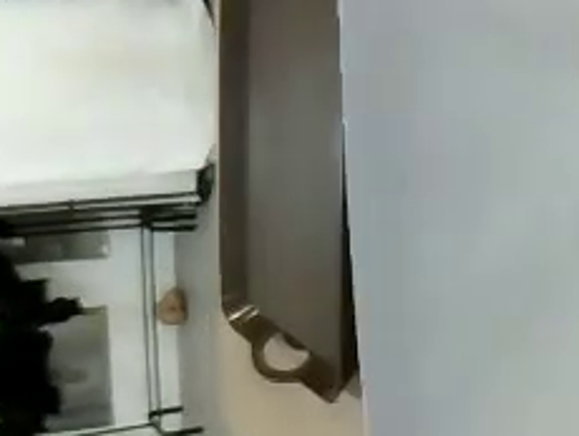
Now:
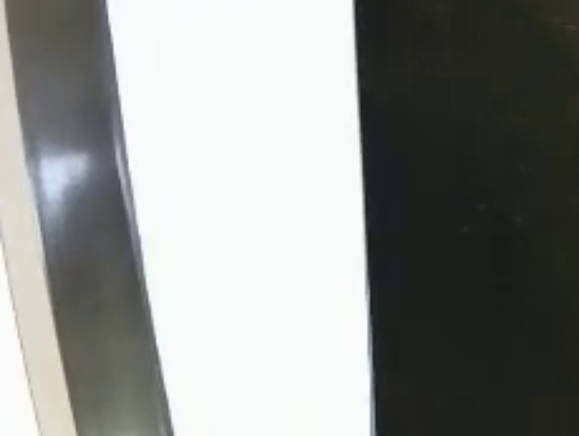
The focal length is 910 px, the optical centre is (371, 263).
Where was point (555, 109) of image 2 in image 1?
out of view
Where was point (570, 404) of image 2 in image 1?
out of view
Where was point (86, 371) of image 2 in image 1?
out of view
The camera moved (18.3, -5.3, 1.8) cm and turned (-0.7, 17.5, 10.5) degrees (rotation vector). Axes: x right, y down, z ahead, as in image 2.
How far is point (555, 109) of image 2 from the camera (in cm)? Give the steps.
In image 1: out of view, so can't triangulate
Depth ≈ 17.3 cm
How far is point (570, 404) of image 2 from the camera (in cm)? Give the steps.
In image 1: out of view, so can't triangulate
Depth ≈ 18.7 cm
